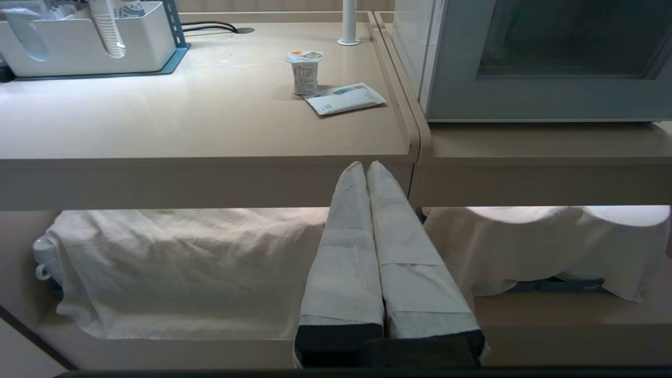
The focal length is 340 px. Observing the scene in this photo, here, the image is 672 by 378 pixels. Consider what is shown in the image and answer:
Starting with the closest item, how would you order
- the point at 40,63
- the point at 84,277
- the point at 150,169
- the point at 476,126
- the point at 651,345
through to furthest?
the point at 150,169
the point at 476,126
the point at 40,63
the point at 84,277
the point at 651,345

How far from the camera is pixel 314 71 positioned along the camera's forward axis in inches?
22.99

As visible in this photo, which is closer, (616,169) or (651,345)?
(616,169)

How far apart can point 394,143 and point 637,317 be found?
82.9 centimetres

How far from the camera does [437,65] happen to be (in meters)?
0.460

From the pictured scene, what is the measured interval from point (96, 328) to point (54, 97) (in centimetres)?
52.6

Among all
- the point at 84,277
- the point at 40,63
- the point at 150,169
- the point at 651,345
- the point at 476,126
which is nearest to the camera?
the point at 150,169

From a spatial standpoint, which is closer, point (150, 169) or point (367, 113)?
point (150, 169)

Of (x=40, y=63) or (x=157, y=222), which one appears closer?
(x=40, y=63)

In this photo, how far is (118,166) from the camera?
1.535 ft

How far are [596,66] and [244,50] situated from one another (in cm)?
68.2

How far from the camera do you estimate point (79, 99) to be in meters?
0.601

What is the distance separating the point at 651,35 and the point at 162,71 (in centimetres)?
80.3

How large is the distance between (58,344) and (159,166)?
69.9 cm

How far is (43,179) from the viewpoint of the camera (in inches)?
18.96

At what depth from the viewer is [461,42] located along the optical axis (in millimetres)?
441

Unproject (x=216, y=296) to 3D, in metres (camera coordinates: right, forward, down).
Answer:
(-0.285, 0.805, 0.241)

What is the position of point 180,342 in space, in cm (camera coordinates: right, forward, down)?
(-36.7, 80.1, 34.8)

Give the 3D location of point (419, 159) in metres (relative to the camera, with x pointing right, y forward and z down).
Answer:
(0.113, 0.470, -0.047)

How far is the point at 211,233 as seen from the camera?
0.781m

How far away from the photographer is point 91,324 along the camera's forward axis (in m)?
0.799

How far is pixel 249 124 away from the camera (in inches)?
20.86

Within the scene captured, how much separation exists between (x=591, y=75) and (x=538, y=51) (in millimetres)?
92
